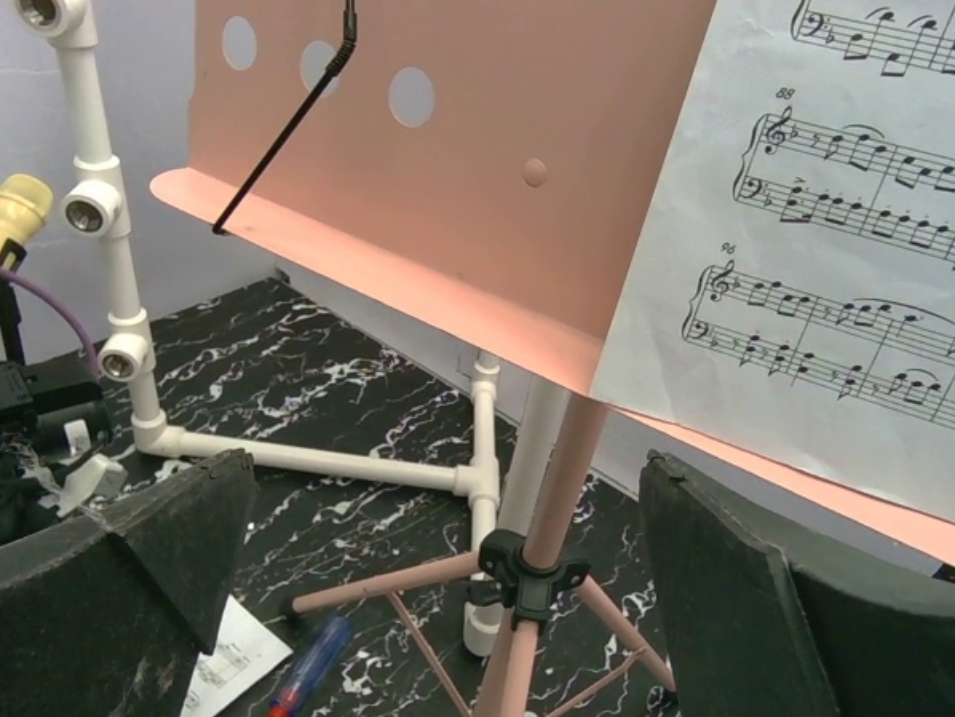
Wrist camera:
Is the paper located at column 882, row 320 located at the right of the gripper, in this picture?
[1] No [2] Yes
2

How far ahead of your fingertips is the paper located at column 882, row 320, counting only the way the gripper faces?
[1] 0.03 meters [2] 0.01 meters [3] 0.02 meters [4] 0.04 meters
4

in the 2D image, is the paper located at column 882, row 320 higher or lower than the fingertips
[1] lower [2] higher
2

